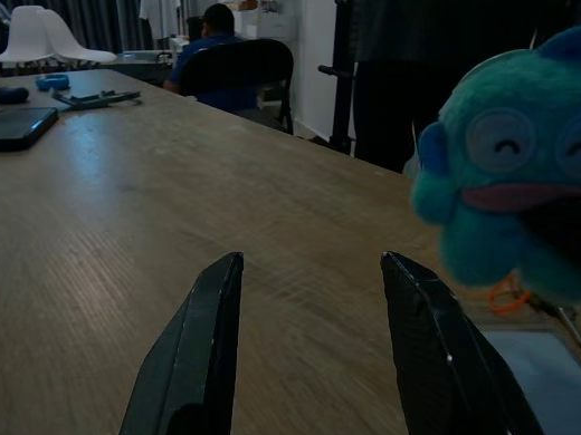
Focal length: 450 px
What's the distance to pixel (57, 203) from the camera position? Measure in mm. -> Looks like 393 mm.
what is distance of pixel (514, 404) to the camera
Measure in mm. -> Approximately 68 mm.
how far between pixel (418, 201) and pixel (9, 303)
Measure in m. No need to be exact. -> About 0.23 m, straight-line.
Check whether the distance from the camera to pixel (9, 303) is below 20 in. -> yes
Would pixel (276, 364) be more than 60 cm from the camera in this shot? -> no
